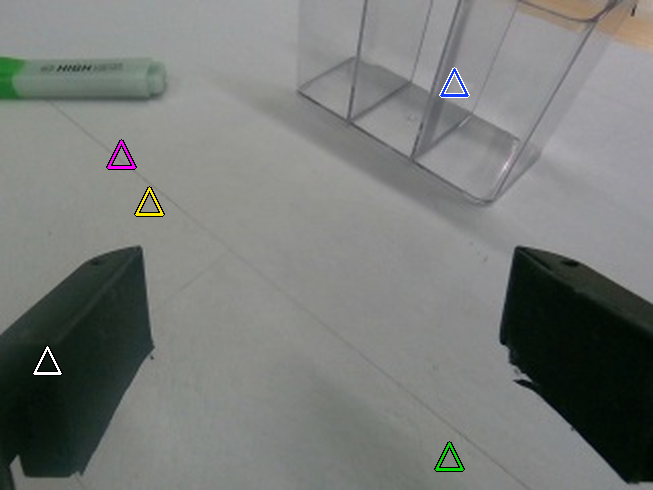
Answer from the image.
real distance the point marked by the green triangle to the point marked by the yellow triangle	159 mm
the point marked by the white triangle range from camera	58 mm
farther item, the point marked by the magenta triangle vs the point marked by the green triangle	the point marked by the magenta triangle
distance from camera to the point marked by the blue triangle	188 mm
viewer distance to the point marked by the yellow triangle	199 mm
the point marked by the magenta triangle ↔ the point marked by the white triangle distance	183 mm
